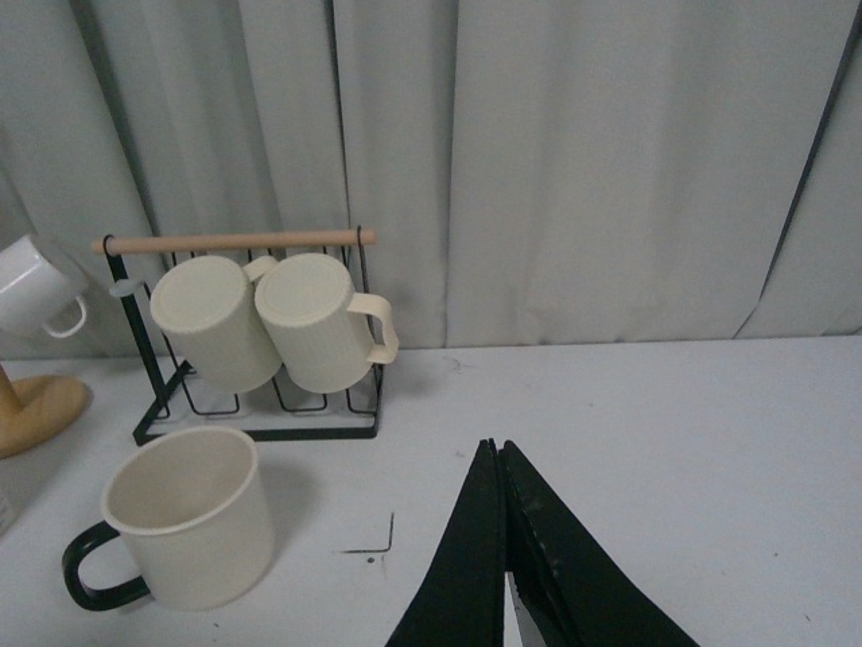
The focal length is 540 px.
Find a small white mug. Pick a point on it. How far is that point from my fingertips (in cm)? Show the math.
Where the fingertips would meet: pixel (473, 450), depth ≈ 10.0 cm
Small white mug: pixel (313, 310), depth ≈ 40.2 cm
Ahead = object depth − fingertip depth = 40.2 − 10.0 = 30.2 cm
Right of the fingertips ≈ -9.6 cm
Down from the fingertips ≈ -3.7 cm
Distance = √(ahead² + right² + down²) = √(30.2² + (-9.6)² + (-3.7)²) = 31.9 cm
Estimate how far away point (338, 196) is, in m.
0.504
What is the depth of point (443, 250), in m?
0.546
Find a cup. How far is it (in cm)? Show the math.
Position in the image: (186, 508)
Edge pixels: (145, 445), (181, 609)
Size in pixels = √((181 − 145)² + (609 − 445)²) = 168 px
Real size ≈ 11.1 cm
Depth = focal length × real size ÷ size in pixels = 540 × 11.1 ÷ 168 = 35.7 cm
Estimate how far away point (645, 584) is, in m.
0.367
